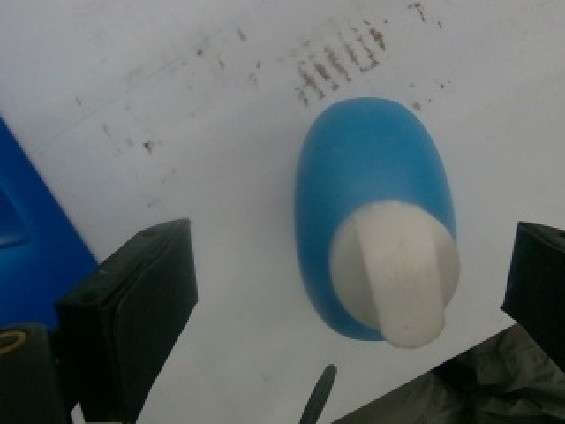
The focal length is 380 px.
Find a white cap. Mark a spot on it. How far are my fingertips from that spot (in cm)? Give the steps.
Where the fingertips would meet: pixel (345, 234), depth: about 11.2 cm
White cap: pixel (394, 257), depth: about 8.8 cm
Forward = object depth - fingertip depth = 8.8 - 11.2 = -2.4 cm
Right of the fingertips: about 0.9 cm
Down from the fingertips: about 0.4 cm
Straight-line distance = sqrt(forward^2 + right^2 + down^2) = sqrt((-2.4)^2 + 0.9^2 + 0.4^2) = 2.6 cm
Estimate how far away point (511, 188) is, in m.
0.28
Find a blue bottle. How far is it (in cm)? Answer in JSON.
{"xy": [375, 209], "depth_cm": 9.8}
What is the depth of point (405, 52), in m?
0.27
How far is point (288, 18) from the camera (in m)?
0.26
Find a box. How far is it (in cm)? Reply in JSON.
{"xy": [13, 253], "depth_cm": 22.0}
